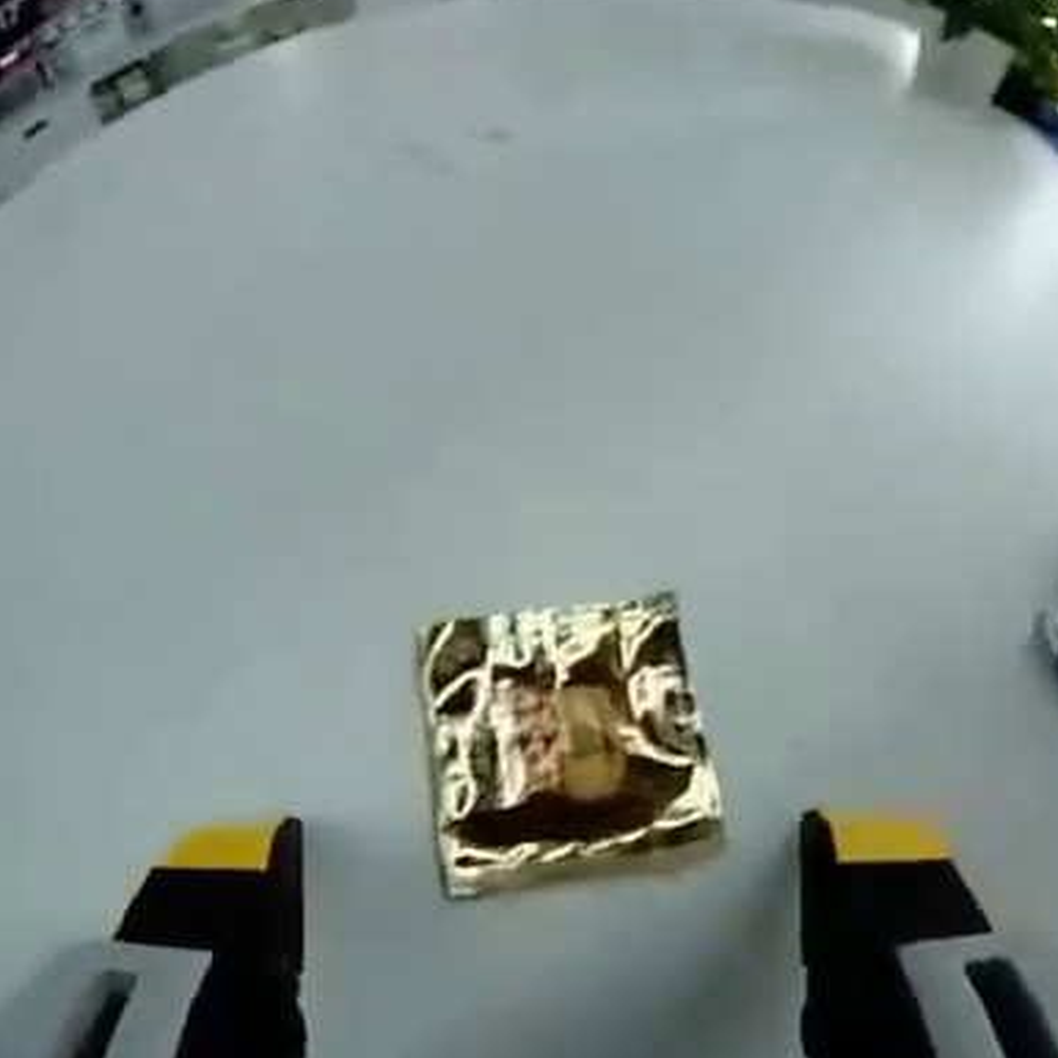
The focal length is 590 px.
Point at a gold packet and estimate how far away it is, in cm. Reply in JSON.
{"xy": [566, 723], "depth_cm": 13.1}
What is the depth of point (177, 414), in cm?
17.5
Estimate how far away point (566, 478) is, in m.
0.158
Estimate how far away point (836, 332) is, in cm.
18.6
